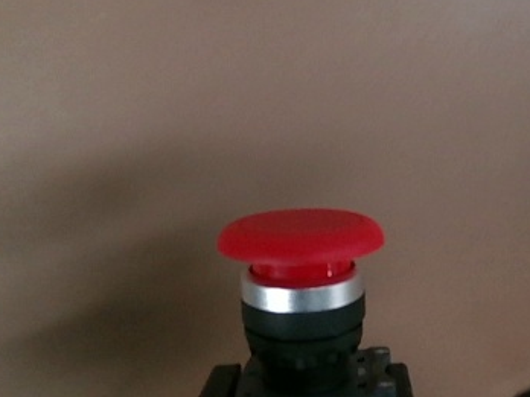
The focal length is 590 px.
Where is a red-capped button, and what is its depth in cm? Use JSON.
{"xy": [294, 247], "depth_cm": 12.8}
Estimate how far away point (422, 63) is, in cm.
38.3
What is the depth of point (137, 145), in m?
0.39
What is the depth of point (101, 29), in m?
0.38
